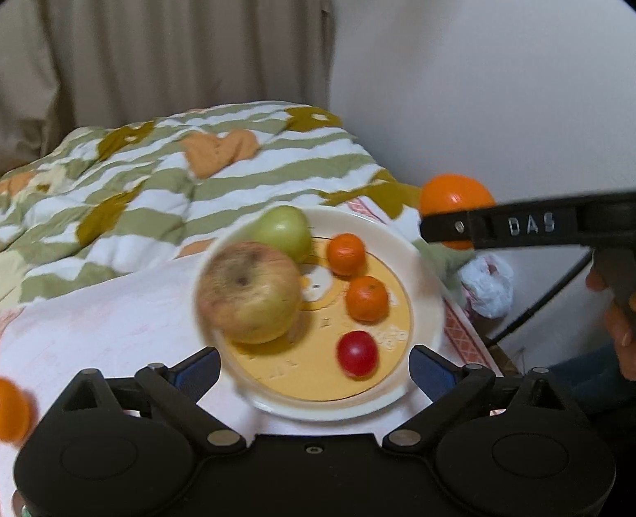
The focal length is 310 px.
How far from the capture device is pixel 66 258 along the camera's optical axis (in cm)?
50.5

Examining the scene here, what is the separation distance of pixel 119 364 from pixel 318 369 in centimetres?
16.4

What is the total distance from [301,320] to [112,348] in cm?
16.7

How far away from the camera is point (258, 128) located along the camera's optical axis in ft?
2.81

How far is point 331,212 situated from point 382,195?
0.26m

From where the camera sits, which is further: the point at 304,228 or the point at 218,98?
the point at 218,98

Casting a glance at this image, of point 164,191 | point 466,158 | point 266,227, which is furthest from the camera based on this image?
point 466,158

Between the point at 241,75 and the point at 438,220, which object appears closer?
the point at 438,220

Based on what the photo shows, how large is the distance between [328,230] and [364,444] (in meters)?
0.26

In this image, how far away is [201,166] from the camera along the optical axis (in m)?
0.70

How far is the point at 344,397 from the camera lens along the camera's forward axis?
201mm

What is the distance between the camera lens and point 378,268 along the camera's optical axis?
0.938ft

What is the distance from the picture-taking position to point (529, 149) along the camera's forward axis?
51.4cm

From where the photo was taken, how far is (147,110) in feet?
3.46

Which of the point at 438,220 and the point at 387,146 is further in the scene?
the point at 387,146

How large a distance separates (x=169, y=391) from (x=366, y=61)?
3.664 ft

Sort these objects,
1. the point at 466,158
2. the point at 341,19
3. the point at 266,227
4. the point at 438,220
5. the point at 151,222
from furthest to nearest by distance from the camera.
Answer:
the point at 341,19
the point at 466,158
the point at 151,222
the point at 266,227
the point at 438,220

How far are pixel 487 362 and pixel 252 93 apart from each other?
4.482 ft

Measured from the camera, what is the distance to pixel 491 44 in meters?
0.48

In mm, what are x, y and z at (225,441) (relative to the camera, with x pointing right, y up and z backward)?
(-21, -40, -58)

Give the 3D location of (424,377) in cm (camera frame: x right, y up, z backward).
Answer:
(4.7, -5.1, -12.1)

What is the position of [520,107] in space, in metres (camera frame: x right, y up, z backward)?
(0.430, 0.332, -0.494)

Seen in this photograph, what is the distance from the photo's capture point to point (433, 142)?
779 millimetres
